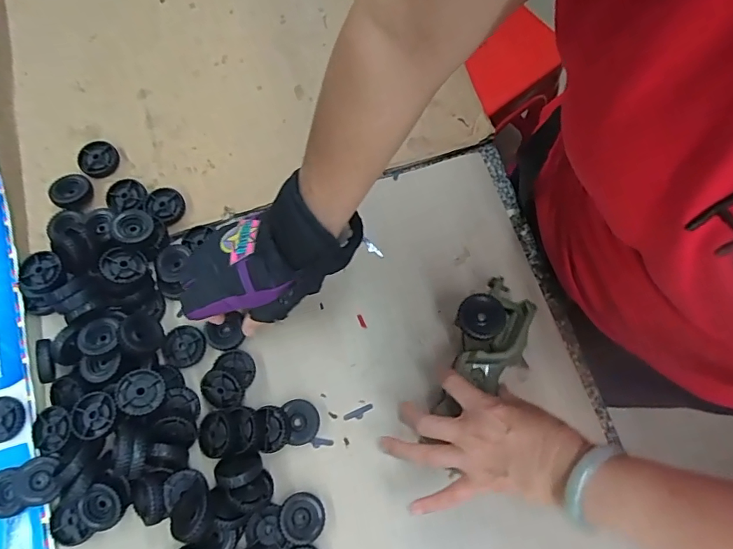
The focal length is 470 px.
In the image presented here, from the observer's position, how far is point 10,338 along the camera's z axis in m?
0.51

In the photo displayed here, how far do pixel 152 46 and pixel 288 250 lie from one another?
40.6cm

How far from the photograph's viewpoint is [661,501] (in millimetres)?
301

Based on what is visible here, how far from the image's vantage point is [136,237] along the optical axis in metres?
0.50

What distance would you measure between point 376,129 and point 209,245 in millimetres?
216

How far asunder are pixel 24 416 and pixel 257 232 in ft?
1.02

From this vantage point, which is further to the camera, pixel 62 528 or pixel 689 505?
pixel 62 528

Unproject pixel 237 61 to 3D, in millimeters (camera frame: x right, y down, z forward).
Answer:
(-168, -278, 615)

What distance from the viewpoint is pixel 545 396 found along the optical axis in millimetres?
527

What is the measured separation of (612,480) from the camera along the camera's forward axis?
0.32m

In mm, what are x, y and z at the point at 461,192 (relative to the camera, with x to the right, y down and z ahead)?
(115, -99, 571)

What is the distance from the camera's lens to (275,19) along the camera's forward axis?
638mm

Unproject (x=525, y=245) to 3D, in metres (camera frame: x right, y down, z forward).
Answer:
(0.185, -0.034, 0.550)

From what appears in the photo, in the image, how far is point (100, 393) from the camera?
46.2 cm

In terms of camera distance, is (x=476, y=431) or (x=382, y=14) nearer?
(x=382, y=14)

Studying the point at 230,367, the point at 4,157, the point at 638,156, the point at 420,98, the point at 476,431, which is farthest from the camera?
the point at 4,157

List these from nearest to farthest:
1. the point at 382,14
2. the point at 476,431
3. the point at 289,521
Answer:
the point at 382,14, the point at 476,431, the point at 289,521

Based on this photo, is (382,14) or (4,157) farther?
(4,157)

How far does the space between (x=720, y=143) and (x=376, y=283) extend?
39.2 cm

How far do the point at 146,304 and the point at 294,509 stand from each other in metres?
0.27

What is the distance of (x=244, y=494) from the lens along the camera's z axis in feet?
1.46

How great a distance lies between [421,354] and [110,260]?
34.3cm

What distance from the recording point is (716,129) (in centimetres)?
16.5
